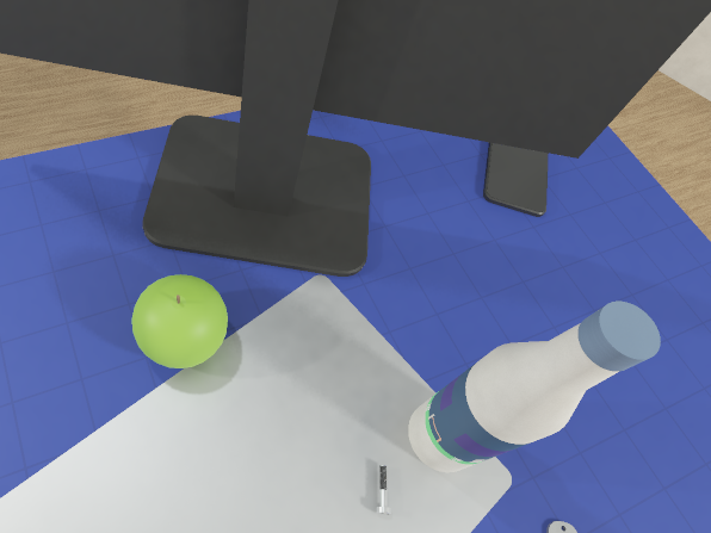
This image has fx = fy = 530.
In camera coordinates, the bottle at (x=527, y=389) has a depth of 31 centimetres.
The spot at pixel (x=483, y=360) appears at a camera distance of 35 centimetres.
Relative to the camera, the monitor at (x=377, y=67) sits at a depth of 41 centimetres.
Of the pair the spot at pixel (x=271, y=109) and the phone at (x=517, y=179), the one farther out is the phone at (x=517, y=179).
